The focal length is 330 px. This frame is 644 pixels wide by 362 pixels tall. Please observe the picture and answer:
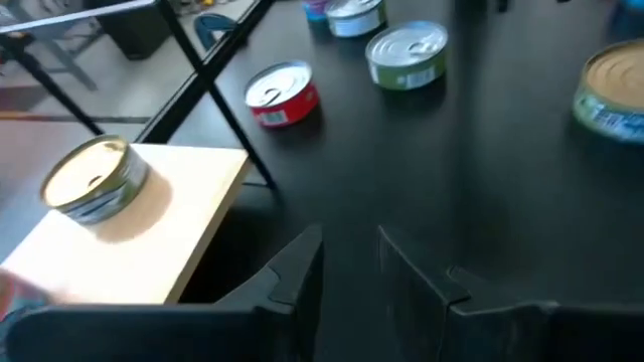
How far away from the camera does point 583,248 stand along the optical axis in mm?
208

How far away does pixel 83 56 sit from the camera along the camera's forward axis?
3145 mm

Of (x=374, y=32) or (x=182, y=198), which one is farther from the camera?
(x=374, y=32)

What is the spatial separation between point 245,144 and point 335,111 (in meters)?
0.125

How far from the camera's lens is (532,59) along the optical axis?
327mm

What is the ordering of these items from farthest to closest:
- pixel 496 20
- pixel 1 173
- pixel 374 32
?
pixel 1 173 > pixel 374 32 > pixel 496 20

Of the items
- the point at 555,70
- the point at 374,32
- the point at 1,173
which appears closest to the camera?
the point at 555,70

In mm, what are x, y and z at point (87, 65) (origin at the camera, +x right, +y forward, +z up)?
(-2372, 3220, 1186)

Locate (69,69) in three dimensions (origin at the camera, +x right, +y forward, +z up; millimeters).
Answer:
(-2324, 2942, 1047)

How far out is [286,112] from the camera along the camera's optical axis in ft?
1.177

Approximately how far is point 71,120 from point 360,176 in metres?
3.183

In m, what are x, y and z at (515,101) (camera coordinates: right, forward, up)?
(0.178, 0.300, 0.078)

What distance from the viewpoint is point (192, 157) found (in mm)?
311

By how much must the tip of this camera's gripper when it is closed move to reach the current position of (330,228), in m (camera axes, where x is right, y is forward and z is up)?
(-0.005, 0.163, -0.018)

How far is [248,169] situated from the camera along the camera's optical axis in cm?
29.2

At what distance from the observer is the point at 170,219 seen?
0.879 feet

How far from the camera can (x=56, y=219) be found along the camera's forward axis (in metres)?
0.311

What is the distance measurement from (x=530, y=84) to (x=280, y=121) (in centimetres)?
25.4

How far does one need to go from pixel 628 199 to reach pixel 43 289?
44.0 cm

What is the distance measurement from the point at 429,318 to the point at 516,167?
0.767 feet

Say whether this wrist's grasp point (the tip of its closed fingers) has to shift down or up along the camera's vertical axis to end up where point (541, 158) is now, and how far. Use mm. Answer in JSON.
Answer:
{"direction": "up", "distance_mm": 40}

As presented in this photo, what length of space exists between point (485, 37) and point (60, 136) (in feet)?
10.170

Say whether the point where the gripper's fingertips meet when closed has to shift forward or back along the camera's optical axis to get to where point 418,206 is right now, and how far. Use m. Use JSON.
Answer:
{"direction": "forward", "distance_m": 0.152}

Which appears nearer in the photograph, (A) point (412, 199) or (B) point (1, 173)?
(A) point (412, 199)

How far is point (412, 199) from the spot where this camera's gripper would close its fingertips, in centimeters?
17.0

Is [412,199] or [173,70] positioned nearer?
[412,199]

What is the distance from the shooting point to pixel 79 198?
269 mm
